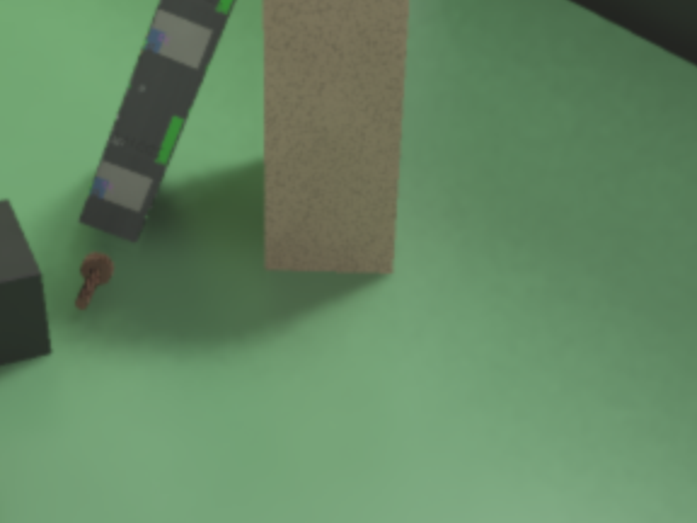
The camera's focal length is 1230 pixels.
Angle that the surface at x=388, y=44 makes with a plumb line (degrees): 0 deg
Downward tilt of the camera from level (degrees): 33 deg
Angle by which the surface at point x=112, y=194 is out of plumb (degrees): 0 deg
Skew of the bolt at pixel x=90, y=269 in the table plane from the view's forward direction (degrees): 3 deg
